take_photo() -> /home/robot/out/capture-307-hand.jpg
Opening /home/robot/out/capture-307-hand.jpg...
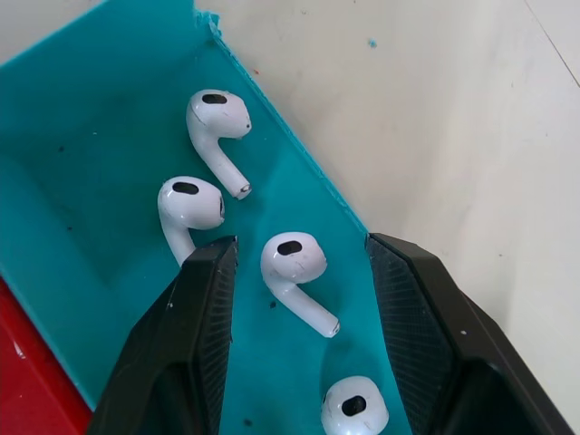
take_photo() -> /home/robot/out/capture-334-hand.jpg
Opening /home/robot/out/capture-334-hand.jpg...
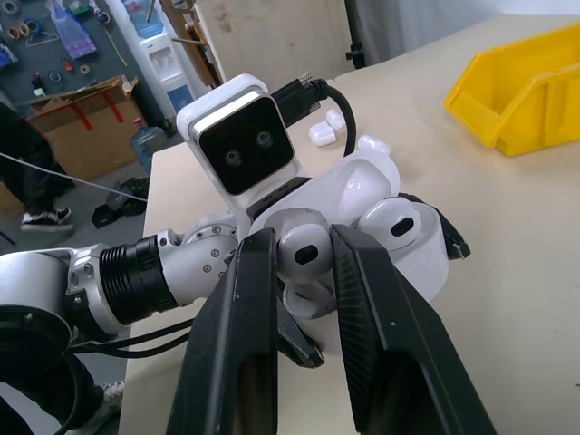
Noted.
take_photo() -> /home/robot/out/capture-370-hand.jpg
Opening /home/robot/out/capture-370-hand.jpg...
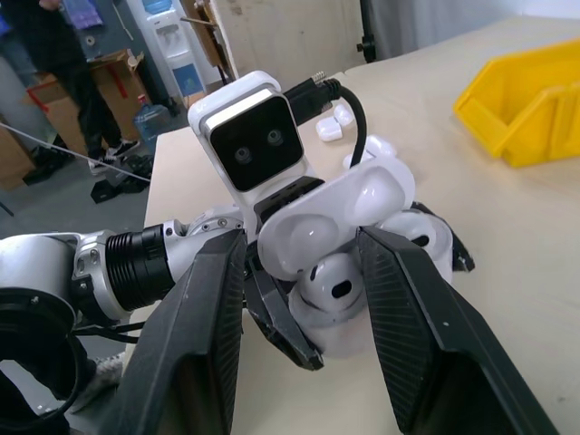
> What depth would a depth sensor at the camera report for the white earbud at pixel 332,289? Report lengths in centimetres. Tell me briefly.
Approximately 11.6 centimetres.
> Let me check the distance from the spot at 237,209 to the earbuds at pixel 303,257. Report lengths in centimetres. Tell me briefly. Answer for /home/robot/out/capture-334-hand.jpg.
About 10.4 centimetres, straight-line.
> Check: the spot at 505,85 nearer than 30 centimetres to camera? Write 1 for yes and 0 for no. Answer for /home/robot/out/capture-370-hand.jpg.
0
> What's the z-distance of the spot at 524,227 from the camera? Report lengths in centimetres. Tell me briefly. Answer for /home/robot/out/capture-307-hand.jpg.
Depth: 13.0 centimetres.
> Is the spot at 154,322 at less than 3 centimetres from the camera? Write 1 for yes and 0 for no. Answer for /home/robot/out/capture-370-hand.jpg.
0
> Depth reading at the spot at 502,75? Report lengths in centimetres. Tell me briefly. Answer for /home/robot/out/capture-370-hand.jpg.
Looks like 42.8 centimetres.
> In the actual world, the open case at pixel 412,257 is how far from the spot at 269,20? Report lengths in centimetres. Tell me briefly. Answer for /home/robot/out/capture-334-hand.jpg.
About 107.4 centimetres, straight-line.
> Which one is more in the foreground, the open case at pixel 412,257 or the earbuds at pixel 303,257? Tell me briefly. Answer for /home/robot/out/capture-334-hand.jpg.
The earbuds are closer to the camera.
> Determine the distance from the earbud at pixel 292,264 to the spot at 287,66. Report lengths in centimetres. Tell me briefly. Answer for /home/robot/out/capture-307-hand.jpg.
Around 7.6 centimetres, point to point.
